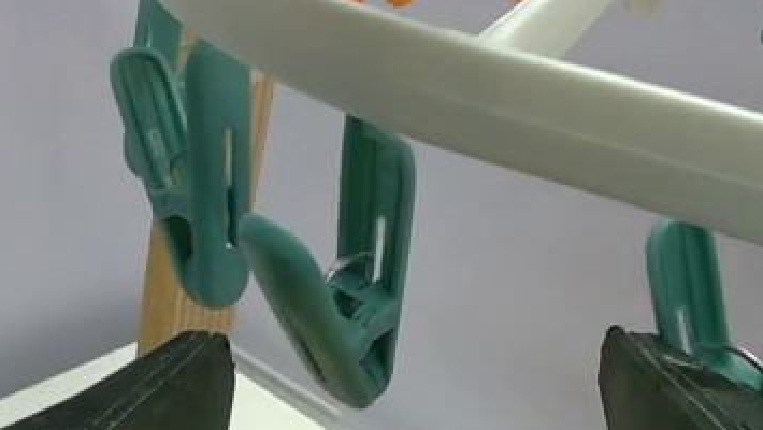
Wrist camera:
### Are my fingertips within 6.7 centimetres of the teal plastic clip at (682,259)? (yes/no)
Yes

